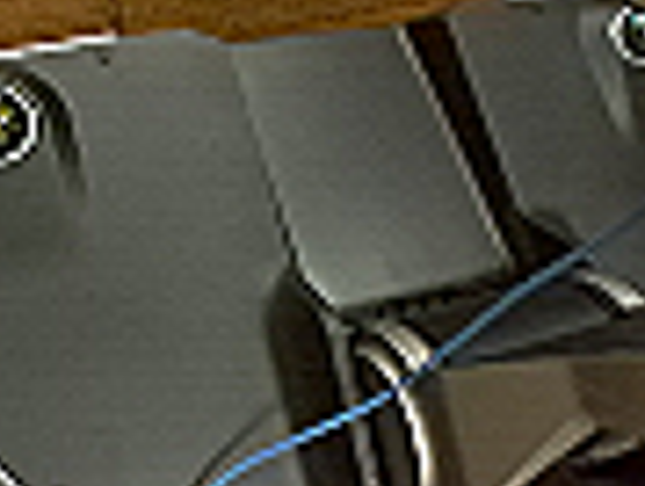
distance from point (525, 61) to point (315, 83)? (in meters) No need to be exact. Leave out the unit.
0.18

please estimate depth for point (590, 90)
(in meters) No need to be exact. Leave out the unit.
0.59

the depth at point (315, 83)? (in meters) No need to be exact. Leave out the unit.
0.55

How far away from the viewer does point (83, 308) sit? (in meters) No need to be exact. Leave out the unit.
0.40

In terms of distance from the camera, does point (68, 155) exceed point (452, 438)?
Yes

Estimate the camera's range to point (525, 61). (in meters) No need to be exact. Leave out the unit.
0.58

What is the direct line distance between point (452, 438) and point (68, 155)? (in meters) No need to be exact. Leave out the unit.
0.29

